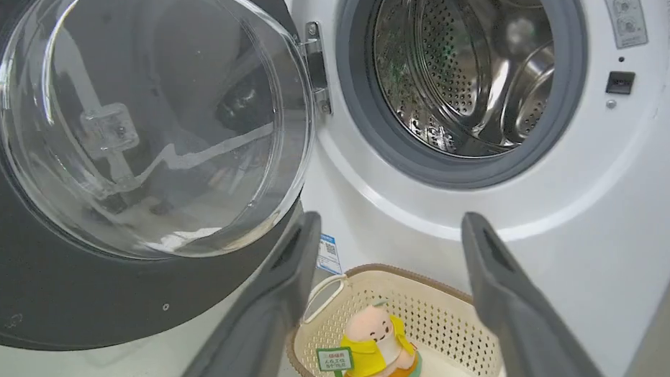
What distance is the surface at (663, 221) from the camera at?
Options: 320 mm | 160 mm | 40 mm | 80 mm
320 mm
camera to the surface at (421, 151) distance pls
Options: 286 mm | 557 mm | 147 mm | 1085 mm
557 mm
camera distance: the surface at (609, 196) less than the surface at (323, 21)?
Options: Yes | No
Yes
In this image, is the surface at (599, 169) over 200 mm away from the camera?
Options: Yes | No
Yes
